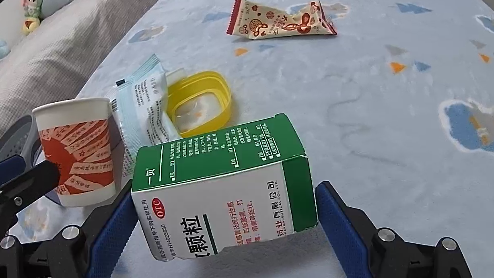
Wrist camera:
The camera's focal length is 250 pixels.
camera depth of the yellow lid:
0.24 m
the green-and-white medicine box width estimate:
0.05 m
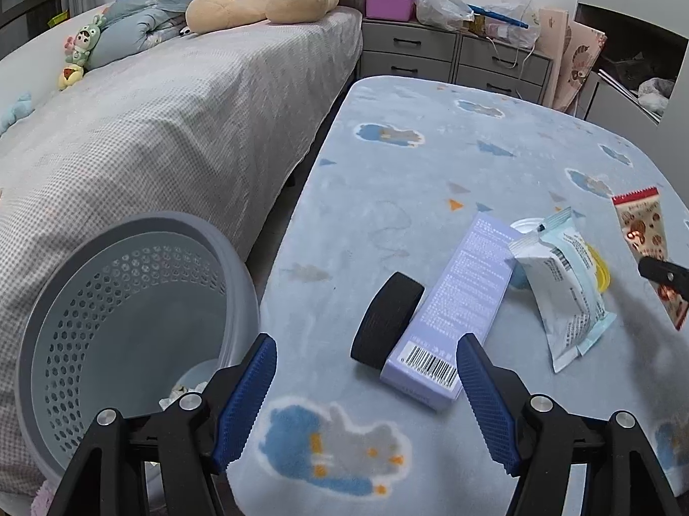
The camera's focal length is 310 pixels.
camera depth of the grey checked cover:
0.30 m
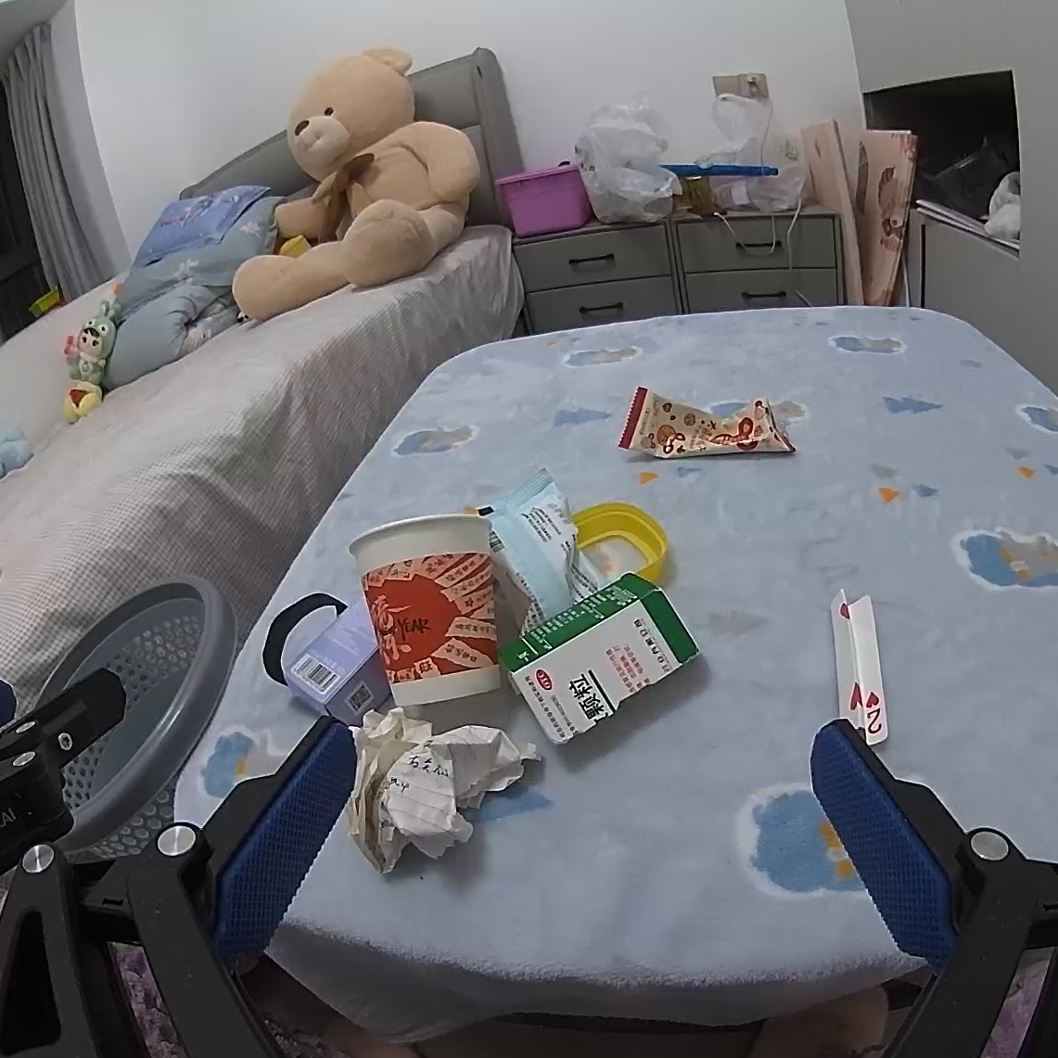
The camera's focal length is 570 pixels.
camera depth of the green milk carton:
0.25 m
